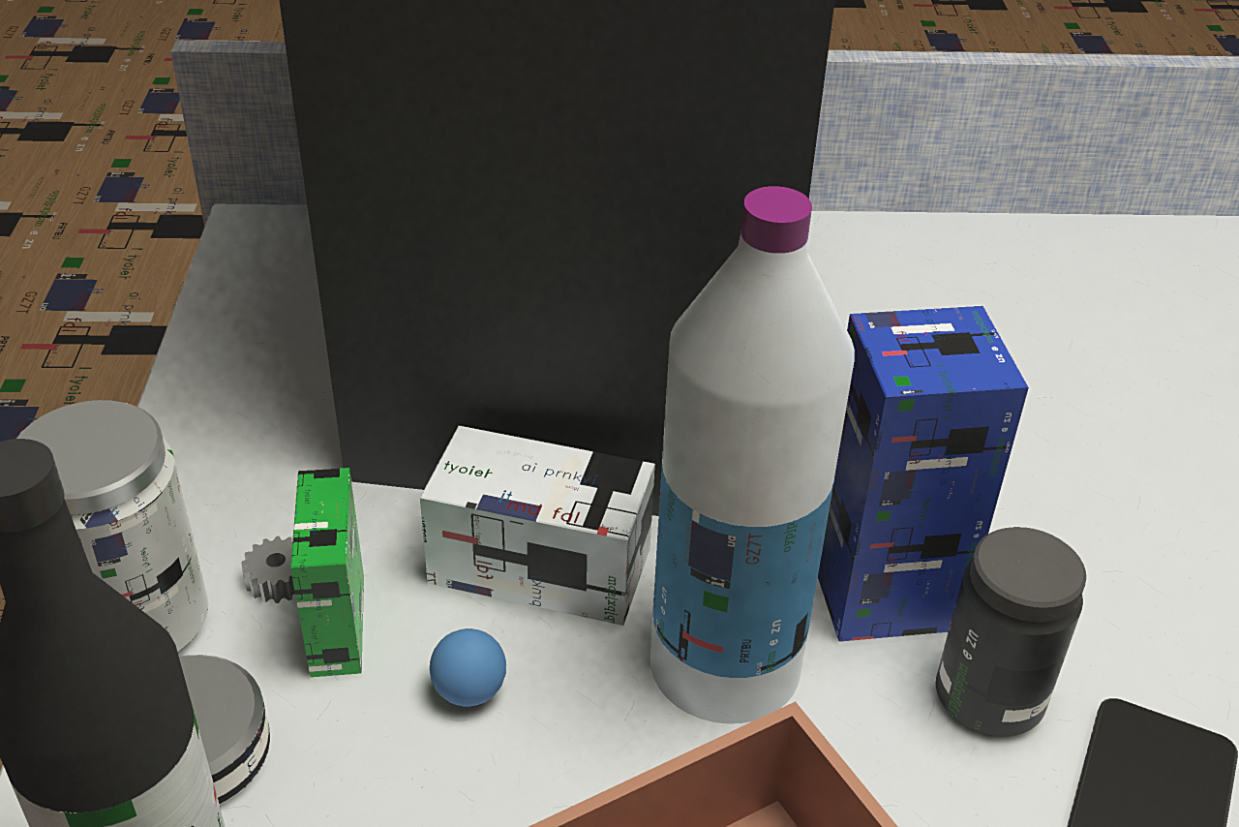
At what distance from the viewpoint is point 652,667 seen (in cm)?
80.9

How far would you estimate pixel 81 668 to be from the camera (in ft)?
1.734

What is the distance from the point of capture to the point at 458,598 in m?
0.853

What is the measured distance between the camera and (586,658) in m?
0.820

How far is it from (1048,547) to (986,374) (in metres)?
0.100

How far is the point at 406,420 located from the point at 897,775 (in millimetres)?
365

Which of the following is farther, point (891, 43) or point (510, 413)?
point (891, 43)

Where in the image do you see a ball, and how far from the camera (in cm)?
(468, 667), 76.5 cm

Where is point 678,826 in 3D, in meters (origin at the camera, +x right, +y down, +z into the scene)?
(0.029, 0.206, 0.704)

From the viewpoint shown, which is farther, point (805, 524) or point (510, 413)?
point (510, 413)

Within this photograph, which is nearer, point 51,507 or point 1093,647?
point 51,507

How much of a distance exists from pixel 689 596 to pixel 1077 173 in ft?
2.096

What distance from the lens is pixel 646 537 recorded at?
0.863m

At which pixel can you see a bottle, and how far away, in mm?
(747, 470), 663 mm

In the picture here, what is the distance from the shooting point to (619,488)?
2.702 ft

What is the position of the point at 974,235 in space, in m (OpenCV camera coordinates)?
(0.296, -0.148, 1.176)

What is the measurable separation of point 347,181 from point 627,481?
0.769 ft

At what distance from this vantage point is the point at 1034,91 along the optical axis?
3.708ft

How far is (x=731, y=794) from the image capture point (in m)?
0.713
